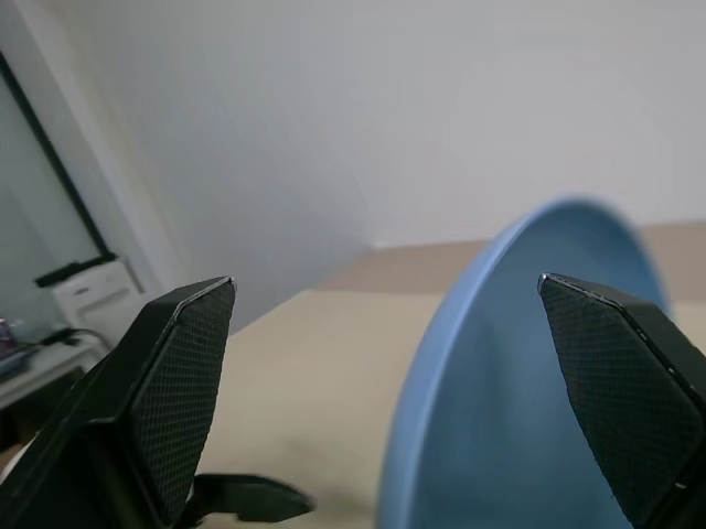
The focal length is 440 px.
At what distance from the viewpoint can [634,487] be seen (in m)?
0.069

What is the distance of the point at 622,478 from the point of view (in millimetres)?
73

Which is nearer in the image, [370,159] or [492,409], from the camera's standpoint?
[492,409]

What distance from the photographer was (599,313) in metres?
0.078

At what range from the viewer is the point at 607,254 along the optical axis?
143 millimetres

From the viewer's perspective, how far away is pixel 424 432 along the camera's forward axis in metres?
0.085

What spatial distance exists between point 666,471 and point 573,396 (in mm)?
27

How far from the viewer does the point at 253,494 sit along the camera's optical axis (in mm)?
234

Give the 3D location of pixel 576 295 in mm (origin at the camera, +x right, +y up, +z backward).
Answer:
(46, -6, -87)

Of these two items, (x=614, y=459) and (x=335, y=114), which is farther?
(x=335, y=114)

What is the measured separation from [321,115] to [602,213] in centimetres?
73.9

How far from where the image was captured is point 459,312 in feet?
0.296

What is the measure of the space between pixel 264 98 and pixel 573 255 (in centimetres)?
85.5

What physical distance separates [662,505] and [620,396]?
1.6cm

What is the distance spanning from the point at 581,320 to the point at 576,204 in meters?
0.062

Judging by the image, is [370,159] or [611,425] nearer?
[611,425]

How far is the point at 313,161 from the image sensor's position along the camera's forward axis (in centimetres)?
87.9

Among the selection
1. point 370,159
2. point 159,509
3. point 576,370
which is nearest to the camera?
point 159,509

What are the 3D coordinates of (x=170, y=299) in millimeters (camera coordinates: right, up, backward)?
(-31, -6, -76)

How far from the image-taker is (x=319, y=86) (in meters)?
0.795

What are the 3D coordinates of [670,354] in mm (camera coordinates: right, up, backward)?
(48, -13, -63)

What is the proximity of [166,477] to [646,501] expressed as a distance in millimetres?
73

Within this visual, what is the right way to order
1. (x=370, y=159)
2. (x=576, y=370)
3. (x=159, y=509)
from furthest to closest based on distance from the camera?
(x=370, y=159), (x=576, y=370), (x=159, y=509)
